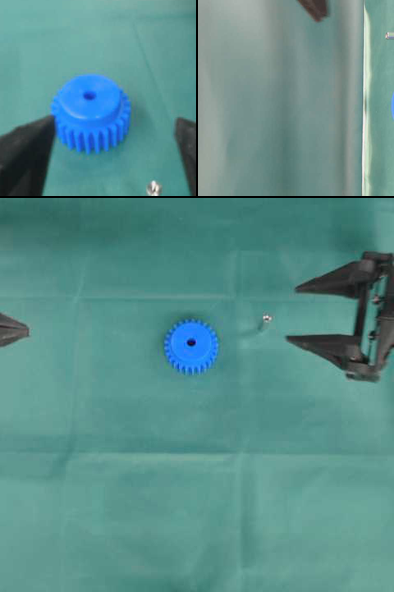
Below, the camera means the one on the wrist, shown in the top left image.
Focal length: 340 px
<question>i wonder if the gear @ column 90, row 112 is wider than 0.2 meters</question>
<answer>No</answer>
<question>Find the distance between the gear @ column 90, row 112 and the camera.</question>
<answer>Approx. 313 millimeters</answer>
